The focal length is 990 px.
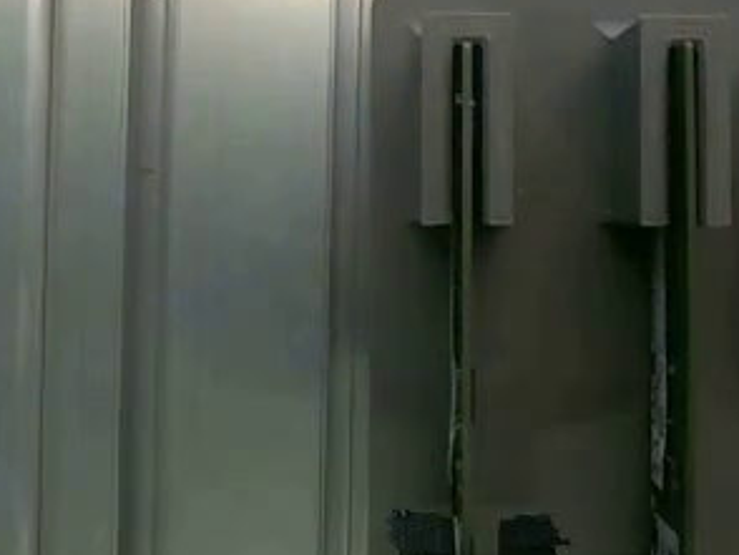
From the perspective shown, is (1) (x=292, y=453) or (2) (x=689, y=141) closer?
(2) (x=689, y=141)

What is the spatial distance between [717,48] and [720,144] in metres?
0.016

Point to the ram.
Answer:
(463, 292)

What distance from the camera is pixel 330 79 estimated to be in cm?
19.1

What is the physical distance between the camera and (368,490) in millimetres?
191

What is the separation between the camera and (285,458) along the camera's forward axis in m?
0.196

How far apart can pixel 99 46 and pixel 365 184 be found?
0.059 meters

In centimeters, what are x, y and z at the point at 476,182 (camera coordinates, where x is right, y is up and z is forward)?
(1.8, 1.6, 16.4)

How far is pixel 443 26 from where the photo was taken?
0.531ft

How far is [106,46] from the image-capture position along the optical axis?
7.57 inches

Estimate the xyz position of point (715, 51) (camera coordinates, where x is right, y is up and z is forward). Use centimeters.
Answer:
(5.7, 3.7, 15.7)

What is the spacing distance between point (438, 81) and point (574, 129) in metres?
0.033

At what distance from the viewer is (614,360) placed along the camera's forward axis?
0.603 ft

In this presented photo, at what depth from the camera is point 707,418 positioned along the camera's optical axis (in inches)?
7.23

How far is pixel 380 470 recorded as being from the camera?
19.1 centimetres

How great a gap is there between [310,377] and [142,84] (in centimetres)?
6.6
